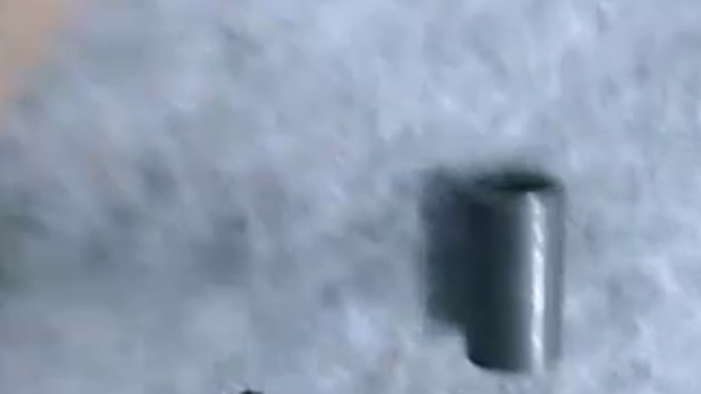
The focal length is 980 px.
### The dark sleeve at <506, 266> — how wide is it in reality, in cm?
Probably around 1.8 cm.

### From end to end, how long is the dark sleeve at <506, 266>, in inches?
Probably 1.5 in.

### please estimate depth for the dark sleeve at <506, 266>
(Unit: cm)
Depth: 17.3 cm.

